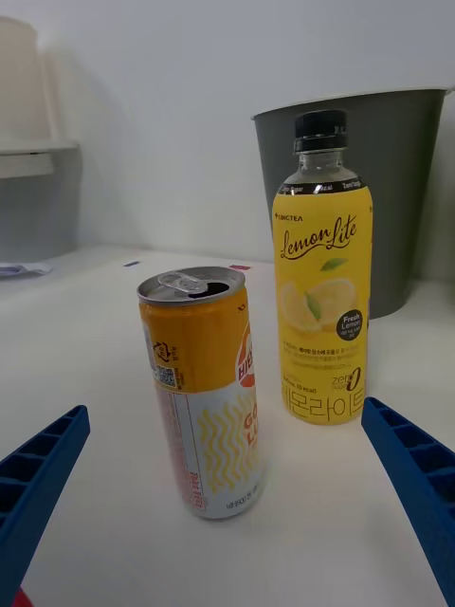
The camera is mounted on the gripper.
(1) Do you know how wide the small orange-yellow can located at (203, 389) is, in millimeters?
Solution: 50 millimeters.
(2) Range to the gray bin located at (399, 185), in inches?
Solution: 14.2 inches.
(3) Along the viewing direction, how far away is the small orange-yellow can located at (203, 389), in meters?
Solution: 0.171 meters.
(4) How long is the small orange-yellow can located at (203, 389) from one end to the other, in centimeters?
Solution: 13.8 centimeters.
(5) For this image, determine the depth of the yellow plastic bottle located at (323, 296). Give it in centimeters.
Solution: 23.1 centimeters.
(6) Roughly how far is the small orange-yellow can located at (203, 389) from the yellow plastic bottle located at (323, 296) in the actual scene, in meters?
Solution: 0.103 meters.
